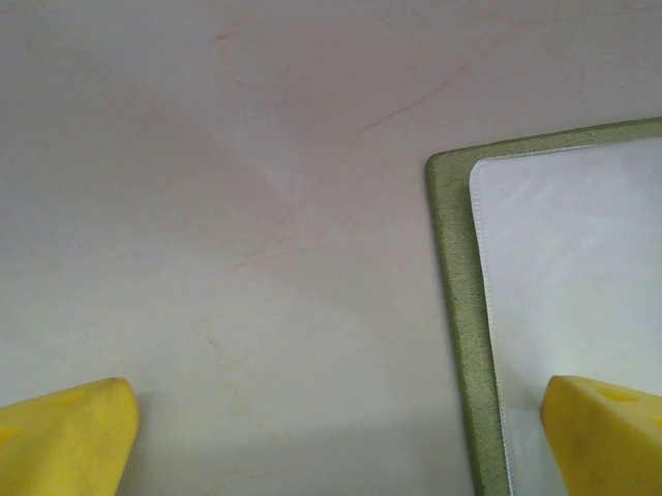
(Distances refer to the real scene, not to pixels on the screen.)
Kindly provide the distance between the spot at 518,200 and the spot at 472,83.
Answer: 33 millimetres
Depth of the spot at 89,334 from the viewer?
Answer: 102 millimetres
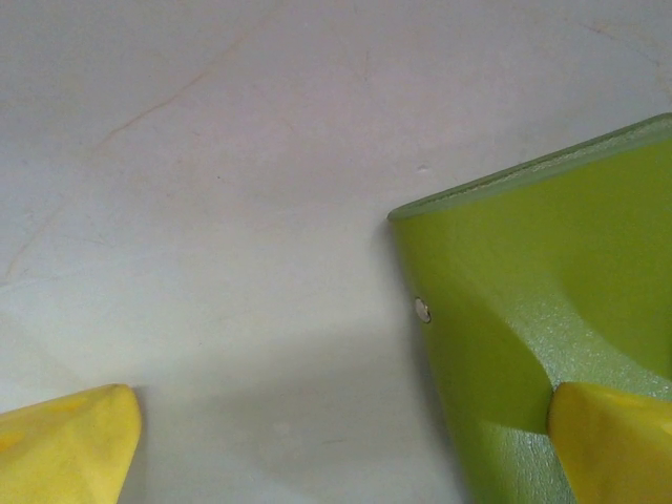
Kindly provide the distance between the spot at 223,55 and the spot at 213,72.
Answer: 4 millimetres
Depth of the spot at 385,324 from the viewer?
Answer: 101 millimetres
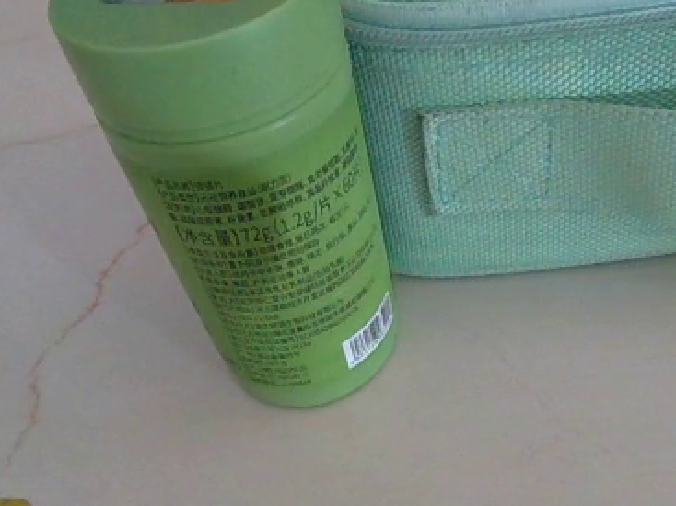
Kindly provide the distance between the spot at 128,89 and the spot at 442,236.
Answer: 95 millimetres
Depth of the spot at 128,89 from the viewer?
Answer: 121 millimetres
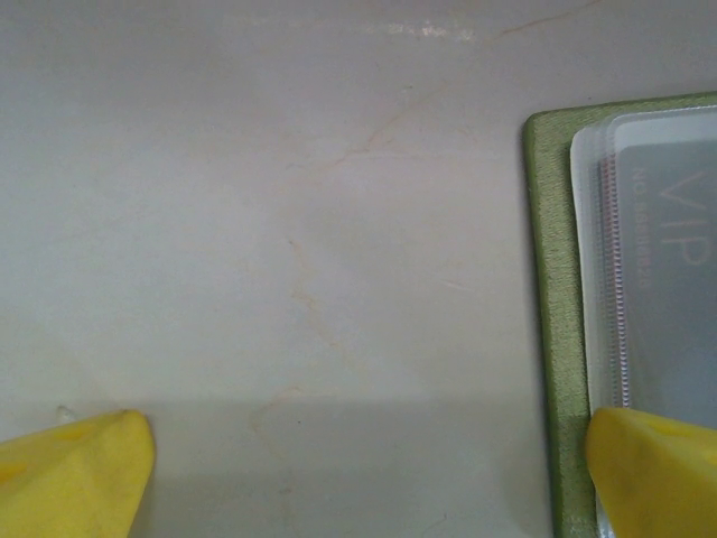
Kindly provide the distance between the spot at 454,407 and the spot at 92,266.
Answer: 84 millimetres
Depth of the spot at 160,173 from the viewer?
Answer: 92 millimetres
